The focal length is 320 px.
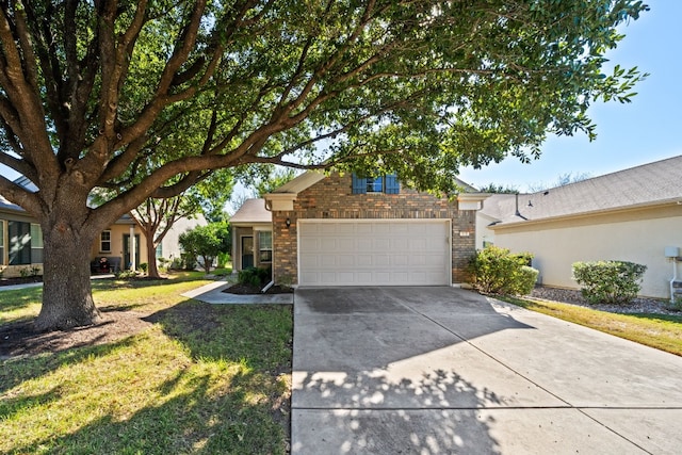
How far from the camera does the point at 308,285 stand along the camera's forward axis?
10.6 meters

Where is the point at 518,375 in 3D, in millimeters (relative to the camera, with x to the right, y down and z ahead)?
(2136, 1783, 3850)

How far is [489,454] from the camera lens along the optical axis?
2.40 metres

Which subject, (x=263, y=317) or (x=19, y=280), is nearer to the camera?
(x=263, y=317)

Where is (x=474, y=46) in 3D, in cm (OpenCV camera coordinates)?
(169, -229, 404)

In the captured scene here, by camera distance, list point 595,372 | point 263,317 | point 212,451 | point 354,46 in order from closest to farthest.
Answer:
point 212,451 < point 595,372 < point 354,46 < point 263,317

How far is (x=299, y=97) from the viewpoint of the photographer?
551cm

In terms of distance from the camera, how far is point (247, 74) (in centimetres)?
643

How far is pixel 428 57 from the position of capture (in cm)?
529

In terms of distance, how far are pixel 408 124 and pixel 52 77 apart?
6.86 metres

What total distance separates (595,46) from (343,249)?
8.29 meters

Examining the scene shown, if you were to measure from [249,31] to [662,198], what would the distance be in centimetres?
1187

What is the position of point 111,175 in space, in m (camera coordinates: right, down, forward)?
(-4.12, -0.94, 5.74)

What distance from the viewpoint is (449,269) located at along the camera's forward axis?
429 inches

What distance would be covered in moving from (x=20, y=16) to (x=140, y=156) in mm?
3422

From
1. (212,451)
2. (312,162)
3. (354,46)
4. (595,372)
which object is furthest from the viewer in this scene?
(312,162)

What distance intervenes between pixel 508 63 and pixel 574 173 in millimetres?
42288

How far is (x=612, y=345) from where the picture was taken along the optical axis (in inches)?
200

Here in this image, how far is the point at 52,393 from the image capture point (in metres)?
3.20

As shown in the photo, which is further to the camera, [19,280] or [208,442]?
[19,280]

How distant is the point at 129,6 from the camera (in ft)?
16.5

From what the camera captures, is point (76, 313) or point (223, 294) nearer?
point (76, 313)

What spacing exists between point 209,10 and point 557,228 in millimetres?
14052
